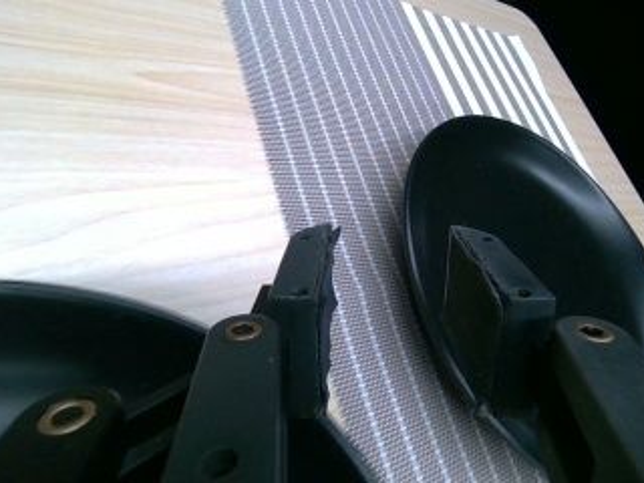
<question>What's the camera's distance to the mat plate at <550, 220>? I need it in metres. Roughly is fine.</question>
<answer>0.28m.</answer>
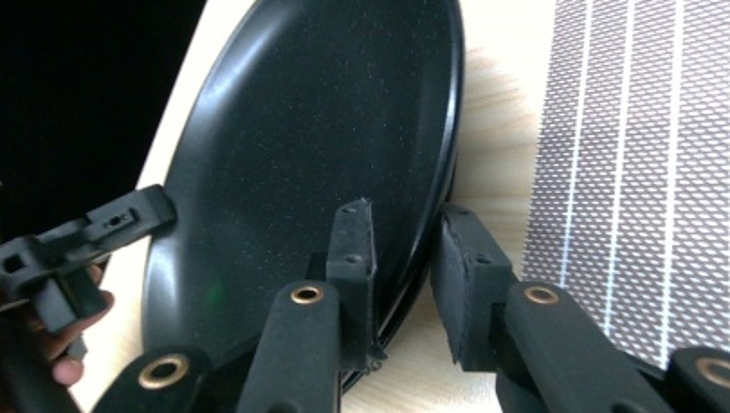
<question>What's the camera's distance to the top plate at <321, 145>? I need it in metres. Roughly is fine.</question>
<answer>0.19m.</answer>
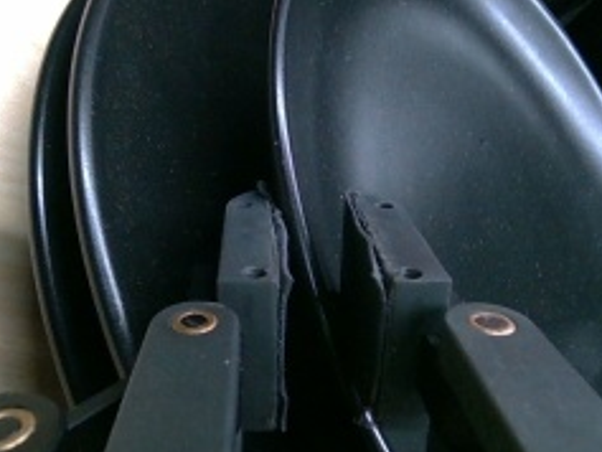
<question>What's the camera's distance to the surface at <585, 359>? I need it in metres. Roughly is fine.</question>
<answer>0.20m.</answer>
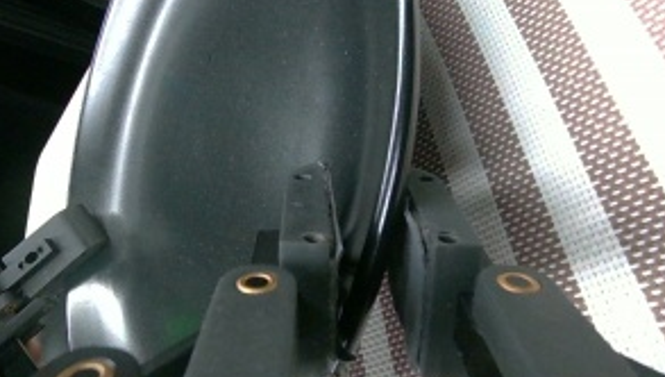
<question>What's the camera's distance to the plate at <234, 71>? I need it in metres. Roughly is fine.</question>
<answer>0.19m.</answer>
